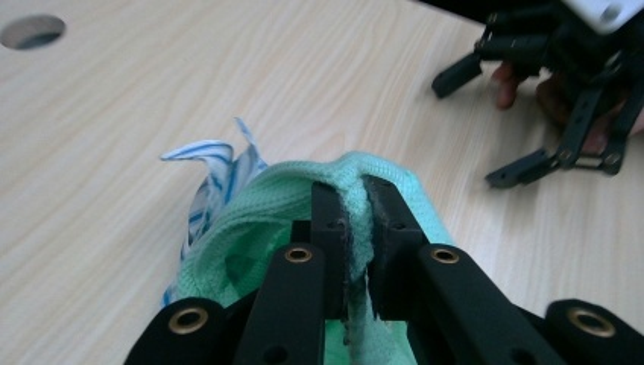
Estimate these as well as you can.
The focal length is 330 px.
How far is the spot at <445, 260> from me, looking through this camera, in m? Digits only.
0.069
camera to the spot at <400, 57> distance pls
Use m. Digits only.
0.310
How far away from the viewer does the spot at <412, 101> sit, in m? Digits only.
0.281
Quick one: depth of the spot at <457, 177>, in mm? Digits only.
244
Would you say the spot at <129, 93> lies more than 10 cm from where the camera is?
yes
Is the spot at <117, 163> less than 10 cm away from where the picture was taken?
no
